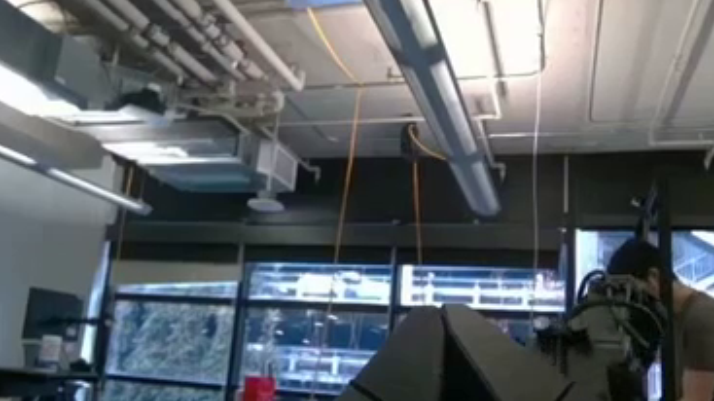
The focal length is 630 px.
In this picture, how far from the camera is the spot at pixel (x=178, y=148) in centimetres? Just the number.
492
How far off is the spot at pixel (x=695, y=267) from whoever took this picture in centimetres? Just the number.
429
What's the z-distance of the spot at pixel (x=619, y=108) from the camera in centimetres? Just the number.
417
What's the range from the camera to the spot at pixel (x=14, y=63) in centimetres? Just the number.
349
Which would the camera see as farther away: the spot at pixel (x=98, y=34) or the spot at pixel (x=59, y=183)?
spot at pixel (x=59, y=183)
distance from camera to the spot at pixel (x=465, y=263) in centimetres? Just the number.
483
